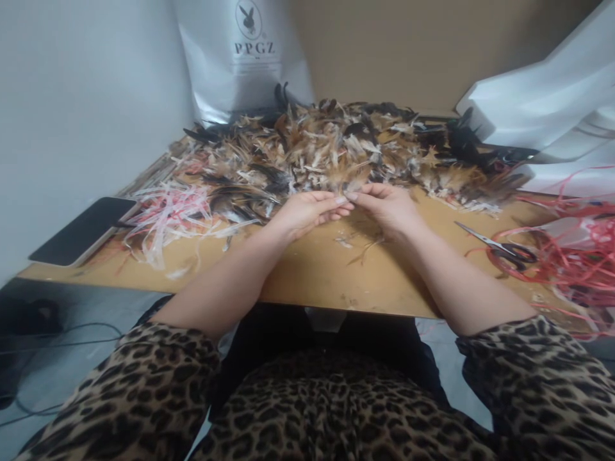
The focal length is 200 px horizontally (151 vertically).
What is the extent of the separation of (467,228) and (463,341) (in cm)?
24.4

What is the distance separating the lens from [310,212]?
274 millimetres

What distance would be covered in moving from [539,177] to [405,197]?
355 mm

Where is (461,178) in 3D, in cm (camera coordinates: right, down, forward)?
(29.7, -13.3, 38.0)

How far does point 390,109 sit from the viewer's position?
55.9 centimetres

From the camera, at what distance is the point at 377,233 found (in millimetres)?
357

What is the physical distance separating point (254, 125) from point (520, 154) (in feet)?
2.082

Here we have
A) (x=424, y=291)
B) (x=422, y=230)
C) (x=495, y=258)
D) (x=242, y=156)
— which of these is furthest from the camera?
(x=242, y=156)

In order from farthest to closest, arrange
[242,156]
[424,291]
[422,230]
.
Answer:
[242,156] → [424,291] → [422,230]

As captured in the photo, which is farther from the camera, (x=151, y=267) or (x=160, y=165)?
(x=160, y=165)

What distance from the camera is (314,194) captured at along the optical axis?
300mm

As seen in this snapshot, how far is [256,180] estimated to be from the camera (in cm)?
38.4

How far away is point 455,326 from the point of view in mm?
244

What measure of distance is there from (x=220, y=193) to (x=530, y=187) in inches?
23.55

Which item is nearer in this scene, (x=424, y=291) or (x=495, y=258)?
(x=424, y=291)

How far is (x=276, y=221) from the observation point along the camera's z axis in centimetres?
27.2

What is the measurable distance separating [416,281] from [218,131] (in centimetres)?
53.7

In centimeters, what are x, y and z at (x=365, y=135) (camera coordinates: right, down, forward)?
(10.4, -22.8, 36.0)

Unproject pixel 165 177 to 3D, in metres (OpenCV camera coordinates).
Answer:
(-0.296, -0.148, 0.429)

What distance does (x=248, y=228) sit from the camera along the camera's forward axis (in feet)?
1.185

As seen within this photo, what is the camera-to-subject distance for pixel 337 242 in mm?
339

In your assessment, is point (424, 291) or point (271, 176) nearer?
point (424, 291)

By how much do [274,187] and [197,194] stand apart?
150 millimetres
